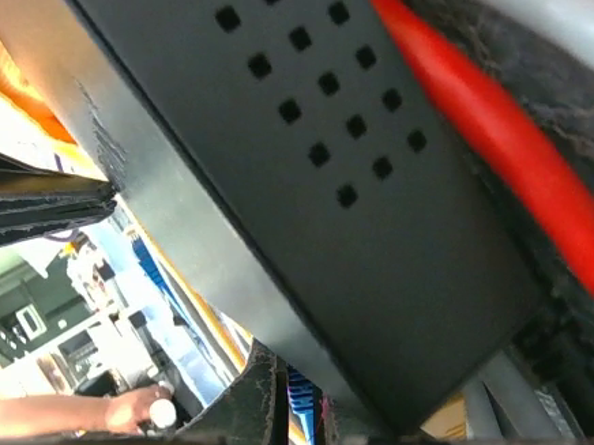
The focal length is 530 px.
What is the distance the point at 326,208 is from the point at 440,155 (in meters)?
0.016

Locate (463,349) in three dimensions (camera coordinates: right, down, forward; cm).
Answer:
(2.2, 1.7, 7.0)

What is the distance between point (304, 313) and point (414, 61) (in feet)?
0.109

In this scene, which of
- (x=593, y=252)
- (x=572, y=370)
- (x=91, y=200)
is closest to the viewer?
(x=593, y=252)

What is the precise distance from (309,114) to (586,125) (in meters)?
0.033

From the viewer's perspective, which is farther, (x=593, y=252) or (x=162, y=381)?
(x=162, y=381)

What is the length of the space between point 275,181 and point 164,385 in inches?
41.88

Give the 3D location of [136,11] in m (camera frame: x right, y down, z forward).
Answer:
(-0.017, -0.022, 0.058)

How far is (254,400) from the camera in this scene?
89 millimetres

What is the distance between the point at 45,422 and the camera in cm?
88.9

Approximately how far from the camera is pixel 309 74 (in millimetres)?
62

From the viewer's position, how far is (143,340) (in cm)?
98.6

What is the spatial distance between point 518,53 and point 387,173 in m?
0.022

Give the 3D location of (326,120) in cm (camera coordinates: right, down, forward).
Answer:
(0.3, -1.2, 6.3)

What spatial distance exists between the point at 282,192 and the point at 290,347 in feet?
0.100

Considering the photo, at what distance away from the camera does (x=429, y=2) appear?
0.073 metres

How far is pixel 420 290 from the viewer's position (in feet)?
0.220

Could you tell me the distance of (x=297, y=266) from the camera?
0.211ft

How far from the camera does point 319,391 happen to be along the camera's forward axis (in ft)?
0.306

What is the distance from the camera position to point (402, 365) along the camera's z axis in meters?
0.068

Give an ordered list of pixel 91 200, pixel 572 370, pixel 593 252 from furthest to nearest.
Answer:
pixel 91 200
pixel 572 370
pixel 593 252

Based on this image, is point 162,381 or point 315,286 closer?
point 315,286
